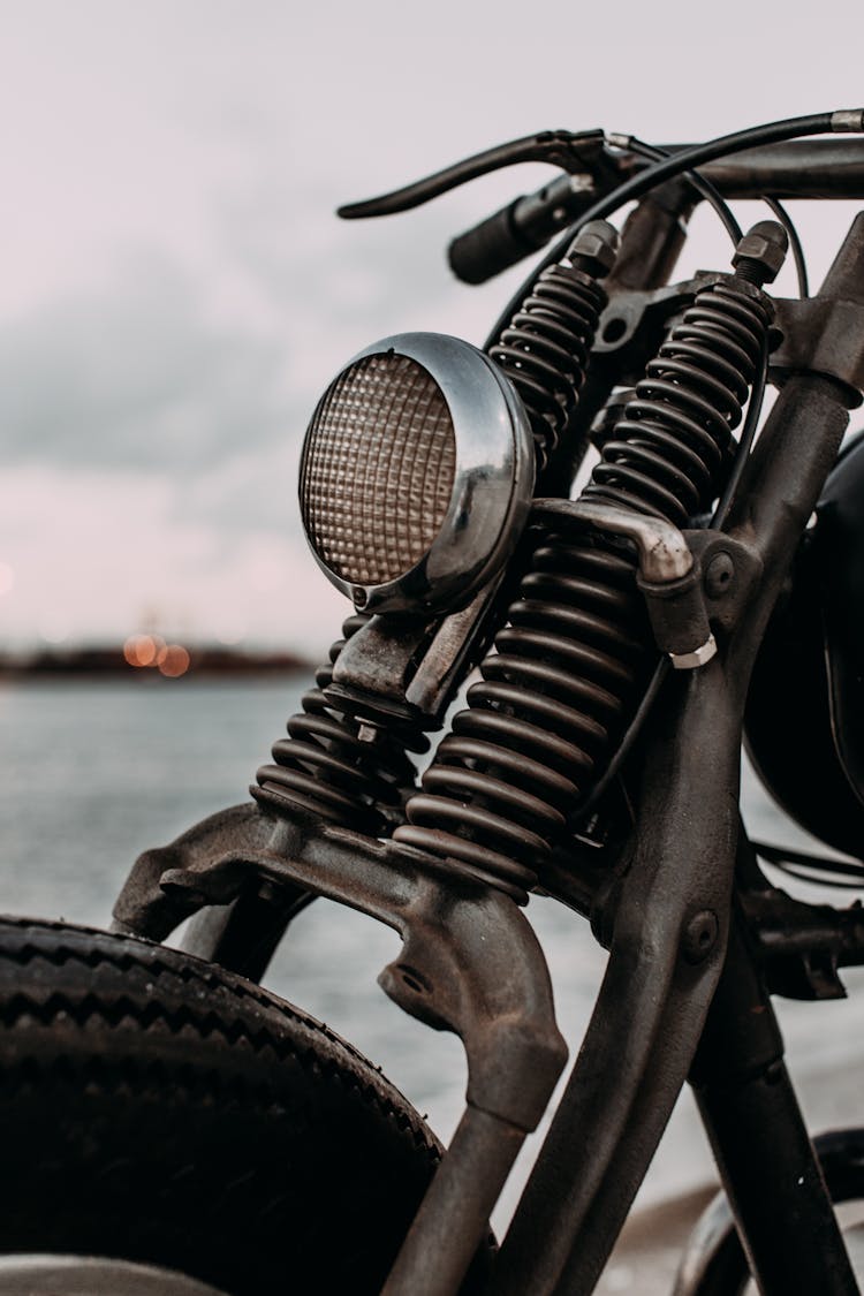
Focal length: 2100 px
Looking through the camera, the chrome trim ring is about 39.8in away.
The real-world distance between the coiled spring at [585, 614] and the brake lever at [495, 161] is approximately 16.2in.
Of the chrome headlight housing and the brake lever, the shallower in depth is the chrome headlight housing.
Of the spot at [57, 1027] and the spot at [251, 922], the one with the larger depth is the spot at [251, 922].
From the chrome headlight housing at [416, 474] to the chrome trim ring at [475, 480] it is 1.2in.
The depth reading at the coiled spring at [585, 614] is 41.8in.
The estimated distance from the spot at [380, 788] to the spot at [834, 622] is 11.0in.
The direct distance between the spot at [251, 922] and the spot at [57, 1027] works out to 8.8in.
